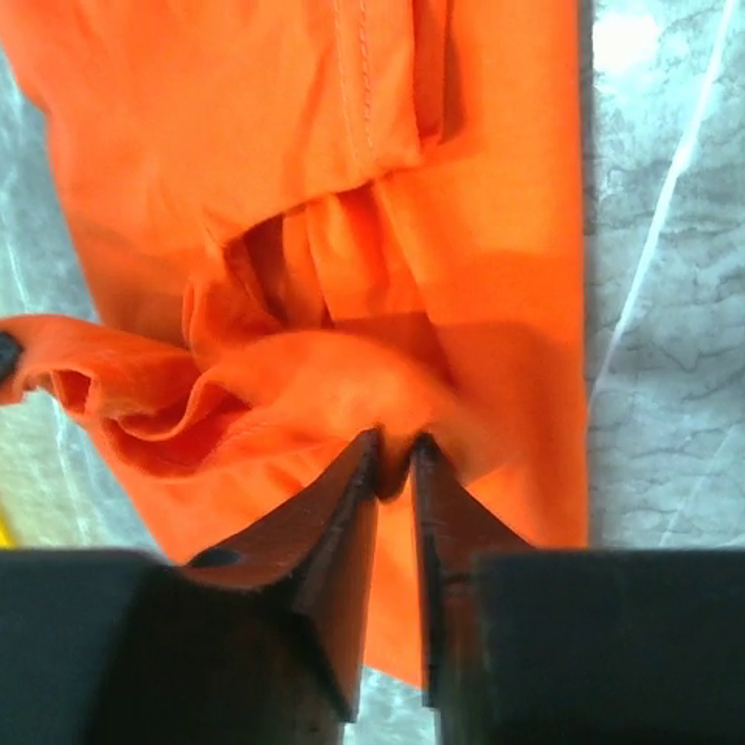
In the photo, the orange cloth near [322, 197] is found to the left of the gripper.
